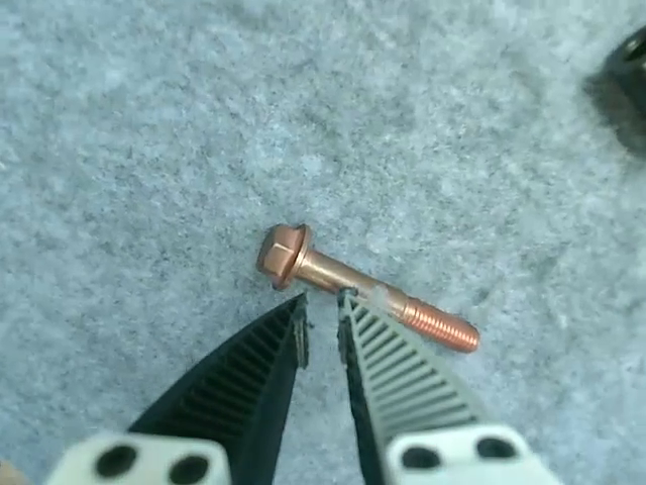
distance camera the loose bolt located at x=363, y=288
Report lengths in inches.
5.3
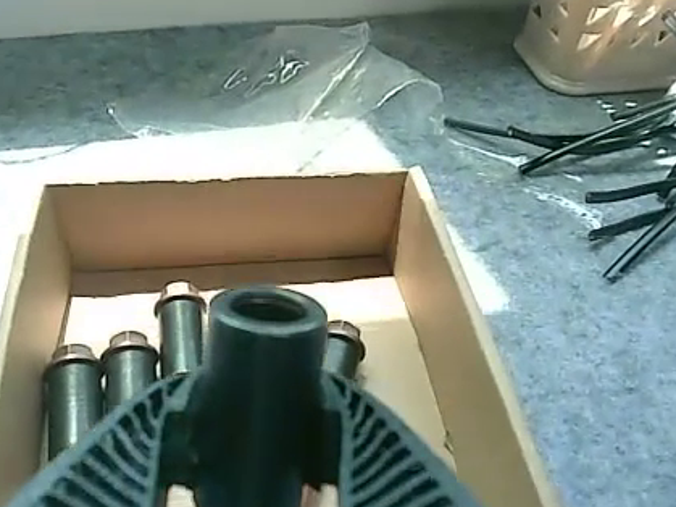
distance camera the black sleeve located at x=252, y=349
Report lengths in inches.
4.2
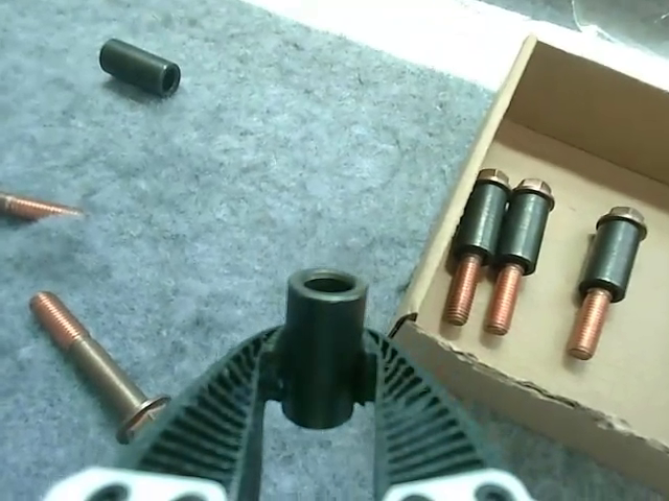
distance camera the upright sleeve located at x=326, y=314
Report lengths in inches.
4.2
